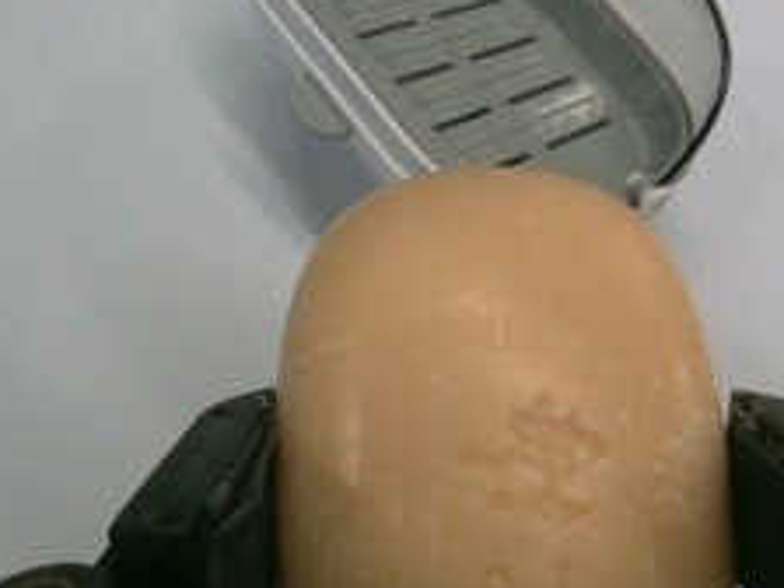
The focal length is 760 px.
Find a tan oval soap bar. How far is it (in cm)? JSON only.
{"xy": [509, 526], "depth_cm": 7.7}
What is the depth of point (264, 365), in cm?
20.3
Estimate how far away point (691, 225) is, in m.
0.23
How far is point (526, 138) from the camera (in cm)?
18.7
